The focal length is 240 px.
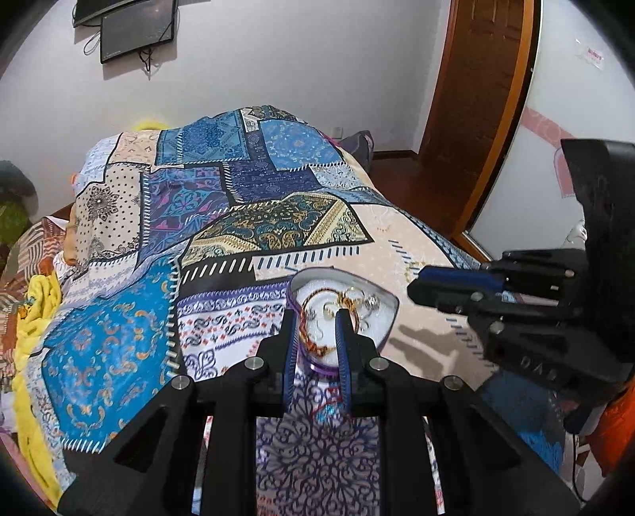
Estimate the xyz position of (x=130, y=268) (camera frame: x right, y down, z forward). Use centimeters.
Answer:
(-31.6, 2.2, 32.2)

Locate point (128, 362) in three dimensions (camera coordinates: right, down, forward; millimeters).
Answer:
(-179, 101, 162)

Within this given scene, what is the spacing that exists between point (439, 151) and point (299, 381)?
2.08 metres

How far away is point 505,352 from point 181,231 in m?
0.41

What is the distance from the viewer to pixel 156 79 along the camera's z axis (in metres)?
0.78

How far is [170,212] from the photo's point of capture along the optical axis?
41.1 cm

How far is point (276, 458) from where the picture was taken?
0.13 m

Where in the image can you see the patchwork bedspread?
(274, 226)

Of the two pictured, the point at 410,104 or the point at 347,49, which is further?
the point at 410,104

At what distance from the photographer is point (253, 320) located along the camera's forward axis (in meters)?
0.20

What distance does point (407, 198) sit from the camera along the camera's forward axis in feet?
5.14

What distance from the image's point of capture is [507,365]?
0.230 feet

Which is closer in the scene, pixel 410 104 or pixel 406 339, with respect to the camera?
pixel 406 339

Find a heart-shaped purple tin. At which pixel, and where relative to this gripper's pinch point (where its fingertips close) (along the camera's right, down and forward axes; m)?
[387, 324], offset (0.057, 0.022, 0.062)

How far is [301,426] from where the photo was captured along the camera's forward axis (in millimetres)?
146

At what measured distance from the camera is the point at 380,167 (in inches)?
72.07

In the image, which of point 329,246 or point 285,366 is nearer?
point 285,366

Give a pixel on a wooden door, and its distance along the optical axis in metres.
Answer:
(476, 103), 1.219 metres

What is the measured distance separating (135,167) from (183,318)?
0.47 m

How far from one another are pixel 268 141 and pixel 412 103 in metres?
1.68
